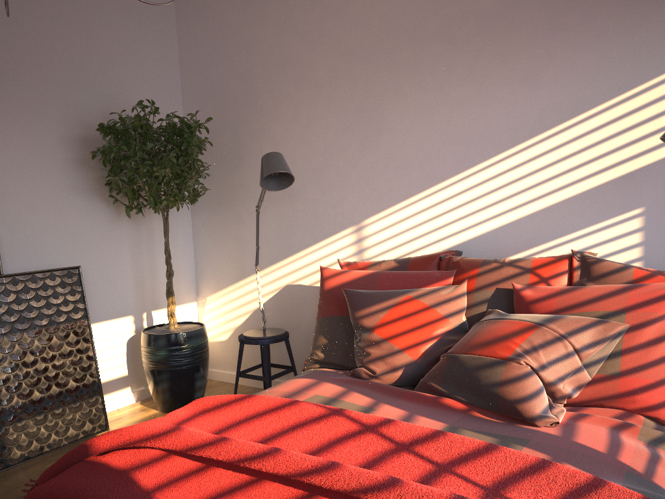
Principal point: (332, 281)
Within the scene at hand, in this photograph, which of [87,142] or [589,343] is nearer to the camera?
[589,343]

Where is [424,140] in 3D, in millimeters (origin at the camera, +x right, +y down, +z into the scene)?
(526, -804, 3291)

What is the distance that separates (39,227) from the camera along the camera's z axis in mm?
3444

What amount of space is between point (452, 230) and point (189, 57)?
240 centimetres

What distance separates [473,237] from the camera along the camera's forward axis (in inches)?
126

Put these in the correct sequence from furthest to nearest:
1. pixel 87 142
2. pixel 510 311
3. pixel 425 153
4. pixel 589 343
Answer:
1. pixel 87 142
2. pixel 425 153
3. pixel 510 311
4. pixel 589 343

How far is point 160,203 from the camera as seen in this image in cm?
355

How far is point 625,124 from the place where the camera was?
2.72 metres

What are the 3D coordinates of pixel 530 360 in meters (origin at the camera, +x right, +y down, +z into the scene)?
(0.72, 0.29, 2.08)

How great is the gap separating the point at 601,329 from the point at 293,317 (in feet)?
7.33

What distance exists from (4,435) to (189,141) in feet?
6.38

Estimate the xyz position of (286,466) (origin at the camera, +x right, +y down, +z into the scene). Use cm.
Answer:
(-12, 48, 149)

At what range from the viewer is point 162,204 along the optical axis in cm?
353

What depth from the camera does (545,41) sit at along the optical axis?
9.41ft

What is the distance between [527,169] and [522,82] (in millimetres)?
442

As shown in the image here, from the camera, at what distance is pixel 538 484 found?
1447mm

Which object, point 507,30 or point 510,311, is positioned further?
point 507,30

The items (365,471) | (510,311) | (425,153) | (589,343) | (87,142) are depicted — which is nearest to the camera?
(365,471)

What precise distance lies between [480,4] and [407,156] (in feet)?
2.86

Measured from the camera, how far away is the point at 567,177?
9.48ft

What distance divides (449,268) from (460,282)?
5.9 inches

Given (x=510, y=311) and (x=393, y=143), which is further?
(x=393, y=143)

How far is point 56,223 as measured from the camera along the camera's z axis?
3.53 metres
